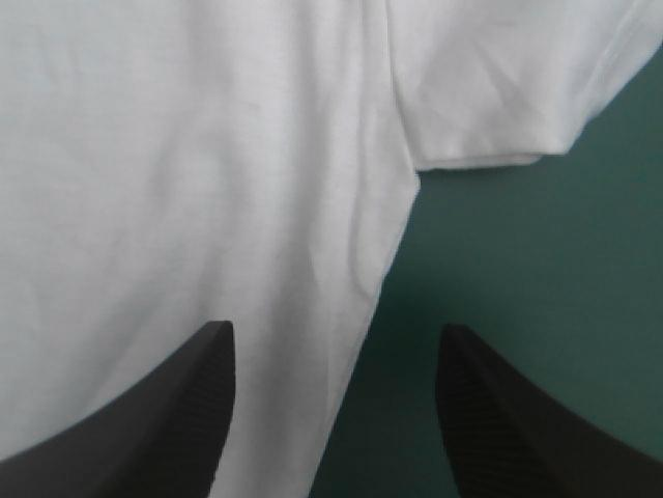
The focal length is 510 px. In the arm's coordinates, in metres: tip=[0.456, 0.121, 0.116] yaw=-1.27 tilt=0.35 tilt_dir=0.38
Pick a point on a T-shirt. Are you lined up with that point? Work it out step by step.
T-shirt: at (207, 186)
Where the gripper would land: (337, 333)
Error right in the image ~ -0.039 m
Error up in the image ~ 0.043 m
Image right, in the arm's axes = (cos(yaw), sin(yaw)) = (cos(-1.27), sin(-1.27)) = (0.296, -0.955)
Image up, in the arm's axes = (-sin(yaw), cos(yaw)) = (0.955, 0.296)
Move = error right * image right + error up * image up = -0.039 * (0.296, -0.955) + 0.043 * (0.955, 0.296) = (0.030, 0.050) m
Goal = tip + move = (0.456, 0.121) + (0.030, 0.050) = (0.486, 0.171) m
Length of the move = sqrt(0.030**2 + 0.050**2) = 0.058 m
Lined up (within 0.02 m)? 0.058 >= 0.02, so no
